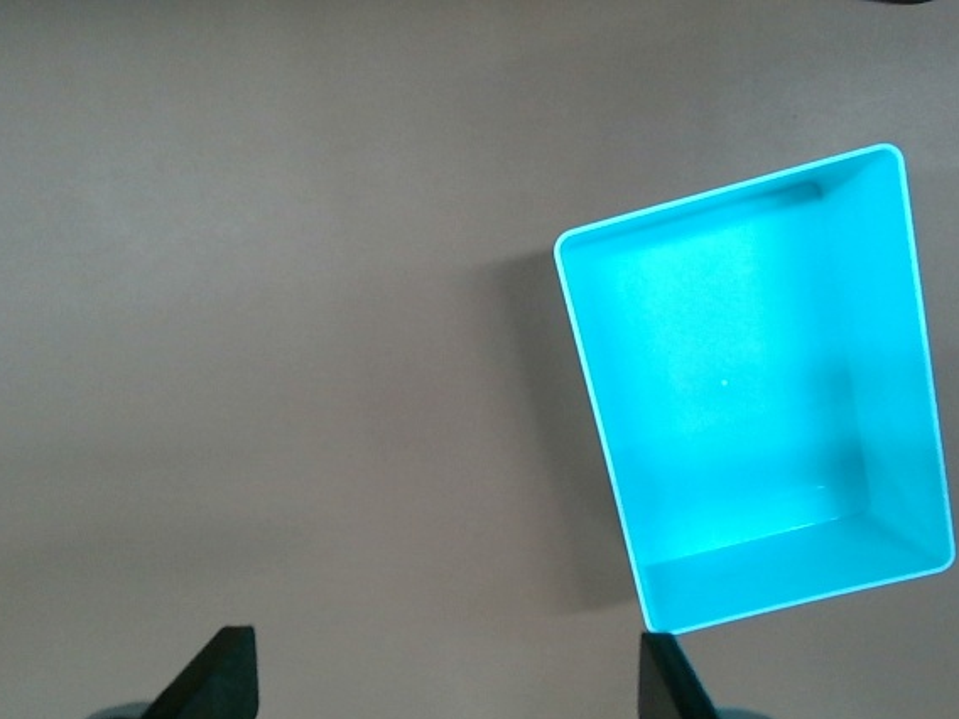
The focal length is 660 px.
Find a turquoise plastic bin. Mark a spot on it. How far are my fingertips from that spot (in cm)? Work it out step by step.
Where the fingertips would meet: at (454, 645), depth: about 16.4 cm
Turquoise plastic bin: at (747, 316), depth: about 55.5 cm
Forward = object depth - fingertip depth = 55.5 - 16.4 = 39.1 cm
Right of the fingertips: about 22.4 cm
Down from the fingertips: about -13.8 cm
Distance = sqrt(forward^2 + right^2 + down^2) = sqrt(39.1^2 + 22.4^2 + (-13.8)^2) = 47.1 cm
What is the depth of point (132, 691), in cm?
64.5
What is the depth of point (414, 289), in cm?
55.7
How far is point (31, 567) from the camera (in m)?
0.618
